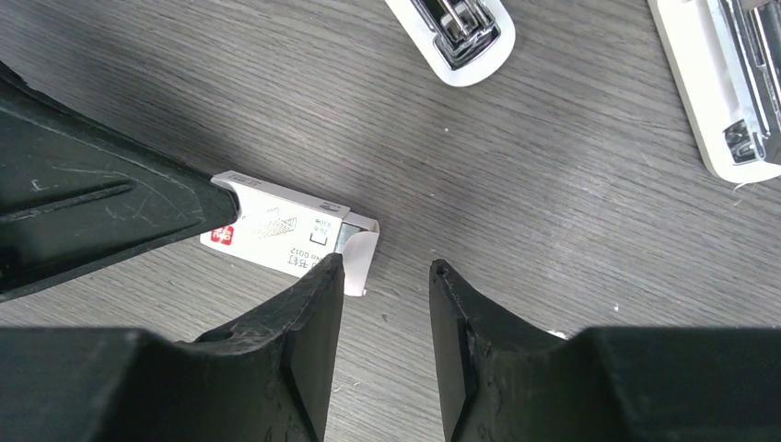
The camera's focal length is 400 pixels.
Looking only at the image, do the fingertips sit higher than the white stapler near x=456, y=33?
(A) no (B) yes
A

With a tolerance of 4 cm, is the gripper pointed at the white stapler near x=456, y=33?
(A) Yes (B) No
B

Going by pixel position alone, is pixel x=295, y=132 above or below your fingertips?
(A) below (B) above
B

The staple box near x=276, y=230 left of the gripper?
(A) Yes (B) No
A

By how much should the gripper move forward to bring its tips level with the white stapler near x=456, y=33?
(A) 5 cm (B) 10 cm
A

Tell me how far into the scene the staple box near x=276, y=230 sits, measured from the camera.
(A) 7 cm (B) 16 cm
B

